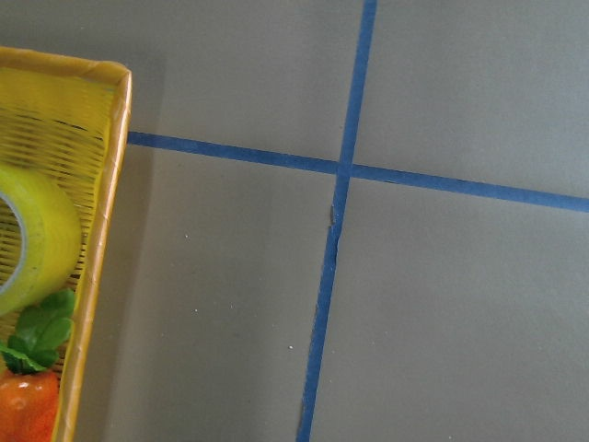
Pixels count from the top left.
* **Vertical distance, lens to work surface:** 32.8cm
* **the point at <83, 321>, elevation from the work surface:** 6.4cm
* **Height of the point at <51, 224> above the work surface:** 4.3cm
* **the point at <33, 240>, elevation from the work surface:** 5.3cm
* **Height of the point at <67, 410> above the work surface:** 6.4cm
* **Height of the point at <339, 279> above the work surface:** 0.0cm
